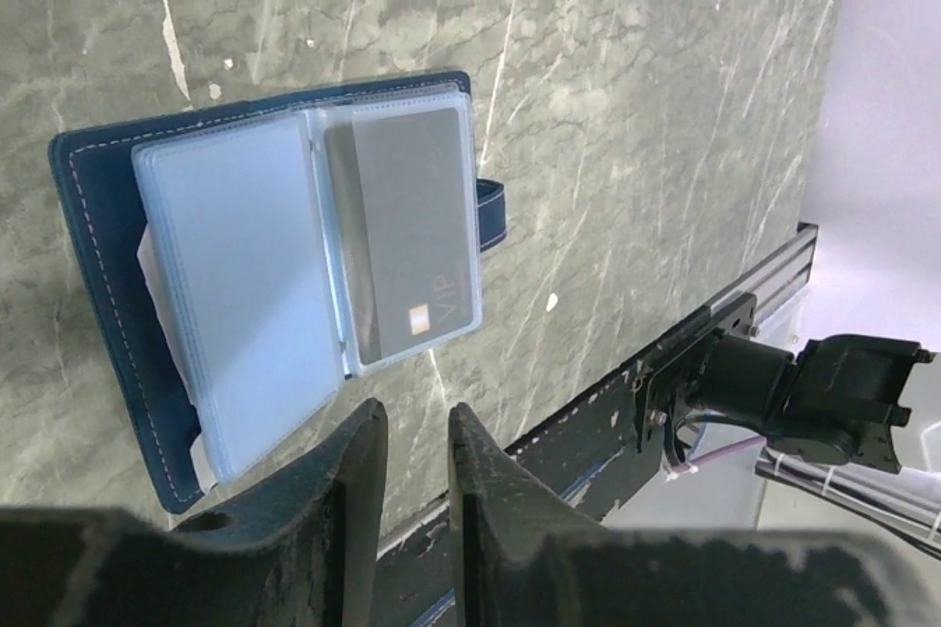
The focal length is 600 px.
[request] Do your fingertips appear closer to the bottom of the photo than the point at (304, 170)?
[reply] Yes.
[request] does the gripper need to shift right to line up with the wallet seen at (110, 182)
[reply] No.
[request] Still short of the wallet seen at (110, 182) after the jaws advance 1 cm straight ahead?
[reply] Yes.
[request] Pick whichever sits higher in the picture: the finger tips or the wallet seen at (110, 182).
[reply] The wallet seen at (110, 182).
